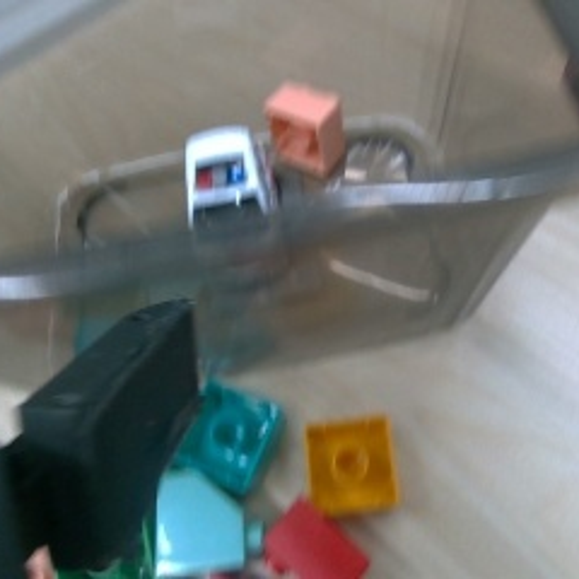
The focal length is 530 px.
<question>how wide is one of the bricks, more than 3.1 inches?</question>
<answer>Nope.</answer>
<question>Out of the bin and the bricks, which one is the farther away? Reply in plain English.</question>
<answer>The bricks are the farther one.</answer>
